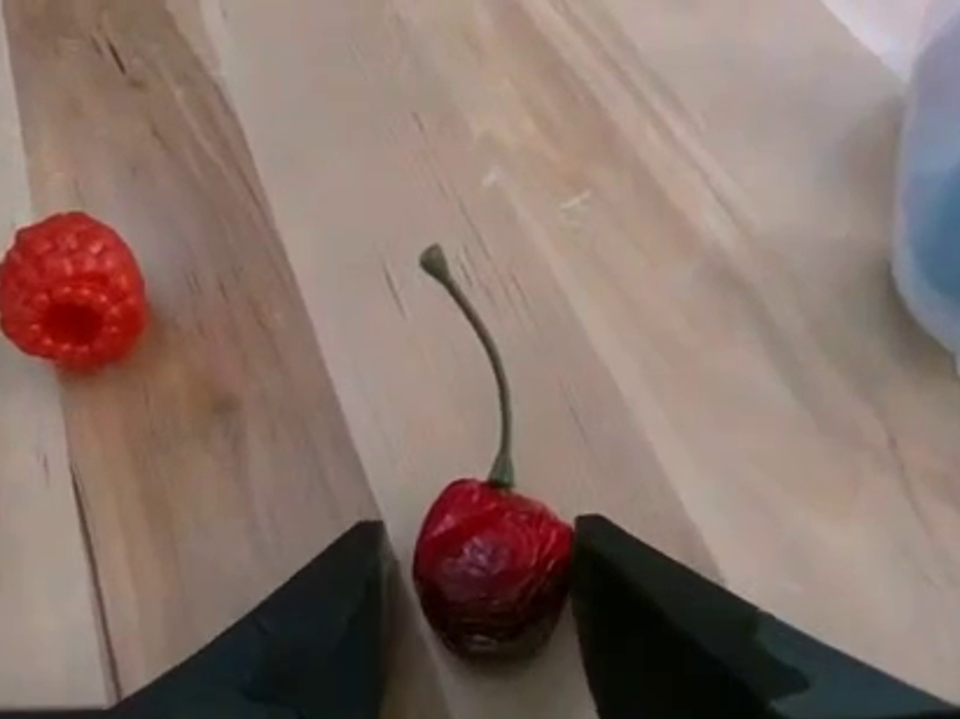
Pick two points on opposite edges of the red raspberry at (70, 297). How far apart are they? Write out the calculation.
Actual size ≈ 2.5 cm
Opposite edges: (70, 213), (70, 367)
Size in the image = 367 − 213 = 154 px
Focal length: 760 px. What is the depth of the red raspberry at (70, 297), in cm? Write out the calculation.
Distance = focal length × actual size / size in the image = 760 × 2.5 / 154 = 12.3 cm
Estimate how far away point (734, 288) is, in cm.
13.4
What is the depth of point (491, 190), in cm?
14.7
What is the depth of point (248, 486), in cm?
11.8
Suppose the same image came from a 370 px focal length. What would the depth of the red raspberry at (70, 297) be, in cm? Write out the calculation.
Distance = focal length × actual size / size in the image = 370 × 2.5 / 154 = 6.0 cm
